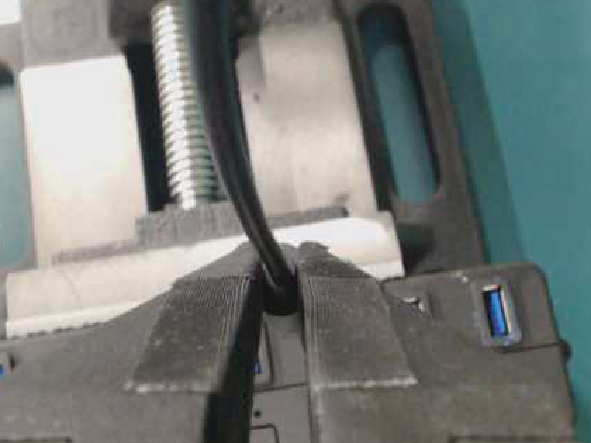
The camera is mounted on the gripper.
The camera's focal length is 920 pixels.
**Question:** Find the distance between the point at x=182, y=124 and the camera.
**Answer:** 25.8 cm

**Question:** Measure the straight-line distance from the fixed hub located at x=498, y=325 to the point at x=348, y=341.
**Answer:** 12.8 cm

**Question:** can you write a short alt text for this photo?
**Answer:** a gripper's two ribbed dark fingers hold a black cable over a device with blue usb ports, next to a metal vise.

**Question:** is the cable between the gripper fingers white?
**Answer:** no, the cable is black.

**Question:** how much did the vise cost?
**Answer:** can't tell from the photo

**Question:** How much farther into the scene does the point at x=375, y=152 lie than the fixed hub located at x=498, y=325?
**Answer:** 5.4 cm

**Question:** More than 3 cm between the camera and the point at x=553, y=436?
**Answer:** yes

